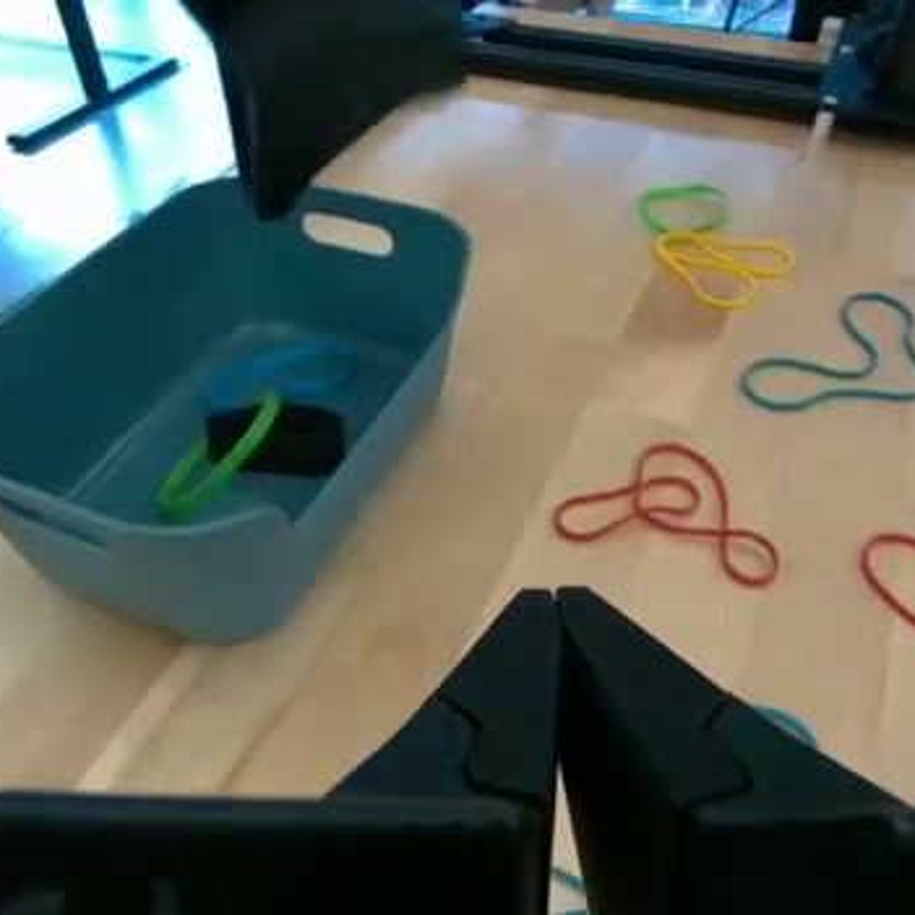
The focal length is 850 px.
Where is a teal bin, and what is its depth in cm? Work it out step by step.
Location: (56, 415)
Edges: (67, 271), (375, 487)
Apparent size = √((375 - 67)² + (487 - 271)²) = 376 px
Actual size ≈ 15.1 cm
Depth = focal length × actual size / apparent size = 850 × 15.1 / 376 = 34.1 cm
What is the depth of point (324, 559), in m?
0.322
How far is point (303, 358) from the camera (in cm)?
42.0
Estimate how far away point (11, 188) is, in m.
2.448
